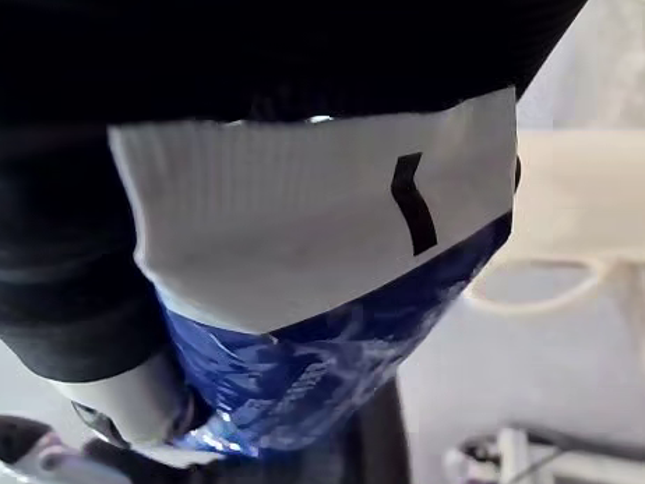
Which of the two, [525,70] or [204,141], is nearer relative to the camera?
[204,141]

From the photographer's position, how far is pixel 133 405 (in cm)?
7.0

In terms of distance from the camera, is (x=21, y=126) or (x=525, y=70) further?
(x=525, y=70)

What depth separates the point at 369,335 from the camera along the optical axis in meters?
0.07

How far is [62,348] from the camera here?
0.06 m

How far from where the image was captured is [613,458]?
756 mm

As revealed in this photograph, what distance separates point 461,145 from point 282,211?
2.9 centimetres

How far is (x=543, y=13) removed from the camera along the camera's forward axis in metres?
0.07

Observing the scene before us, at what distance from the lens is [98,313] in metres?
0.06

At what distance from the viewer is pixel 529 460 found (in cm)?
76.5

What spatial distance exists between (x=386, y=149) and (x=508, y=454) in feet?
2.96

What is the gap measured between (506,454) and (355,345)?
2.878ft

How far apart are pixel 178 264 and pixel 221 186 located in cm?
1.1

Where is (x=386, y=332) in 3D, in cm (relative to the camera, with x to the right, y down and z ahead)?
(1.1, 1.6, 7.1)

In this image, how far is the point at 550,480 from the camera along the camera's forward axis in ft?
2.46

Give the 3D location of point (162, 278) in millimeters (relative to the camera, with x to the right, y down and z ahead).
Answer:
(-19, 4, 51)

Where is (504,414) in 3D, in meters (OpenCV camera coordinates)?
(0.380, 0.359, 0.831)

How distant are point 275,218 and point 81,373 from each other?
0.04 meters

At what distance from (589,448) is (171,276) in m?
1.05

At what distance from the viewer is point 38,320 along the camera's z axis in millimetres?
56

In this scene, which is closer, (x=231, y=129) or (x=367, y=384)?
(x=231, y=129)
